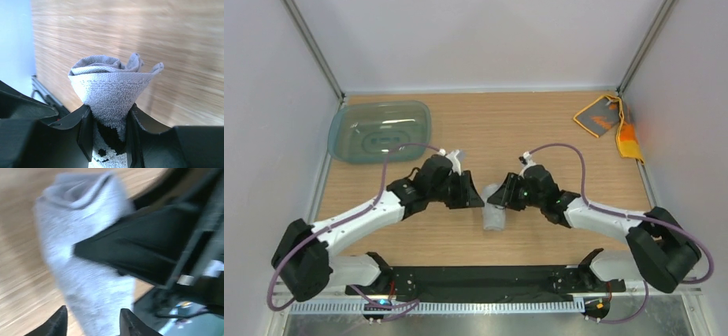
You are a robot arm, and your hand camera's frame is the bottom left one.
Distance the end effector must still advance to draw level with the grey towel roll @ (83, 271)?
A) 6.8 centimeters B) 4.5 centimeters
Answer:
B
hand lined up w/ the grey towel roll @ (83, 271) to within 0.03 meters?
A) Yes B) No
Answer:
A
